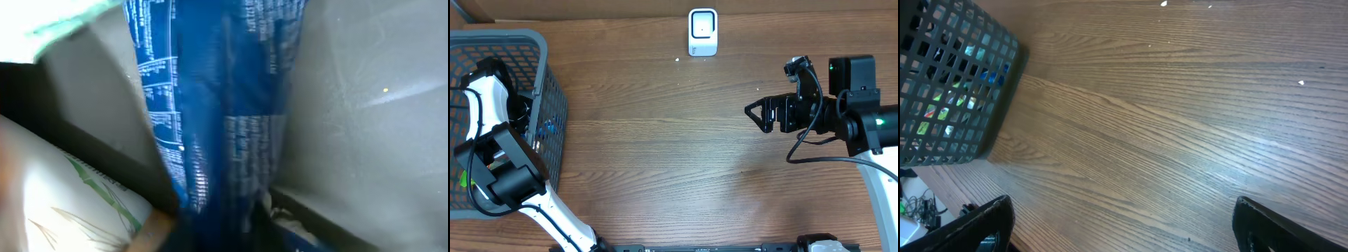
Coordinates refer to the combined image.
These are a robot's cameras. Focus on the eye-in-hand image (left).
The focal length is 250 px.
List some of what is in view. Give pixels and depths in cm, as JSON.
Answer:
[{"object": "blue packet", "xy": [220, 100], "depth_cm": 7.2}]

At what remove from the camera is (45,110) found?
4.54 inches

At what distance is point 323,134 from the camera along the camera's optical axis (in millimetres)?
105

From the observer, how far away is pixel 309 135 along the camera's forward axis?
106mm

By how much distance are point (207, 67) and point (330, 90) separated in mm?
53

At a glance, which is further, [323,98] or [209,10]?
[323,98]

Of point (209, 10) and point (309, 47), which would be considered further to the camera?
point (309, 47)

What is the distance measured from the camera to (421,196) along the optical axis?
10.9cm

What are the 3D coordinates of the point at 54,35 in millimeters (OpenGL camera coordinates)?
(-54, 29, -79)

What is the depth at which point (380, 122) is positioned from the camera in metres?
0.100

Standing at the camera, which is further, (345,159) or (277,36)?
(345,159)

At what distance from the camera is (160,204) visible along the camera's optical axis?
0.412ft

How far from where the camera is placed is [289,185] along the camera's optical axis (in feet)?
0.381

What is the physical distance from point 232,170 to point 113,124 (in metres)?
0.067

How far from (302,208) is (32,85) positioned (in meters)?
0.136

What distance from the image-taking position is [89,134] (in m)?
0.117

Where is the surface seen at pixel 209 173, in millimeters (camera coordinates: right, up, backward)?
(-4, -14, -75)

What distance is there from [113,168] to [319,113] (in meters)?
0.097
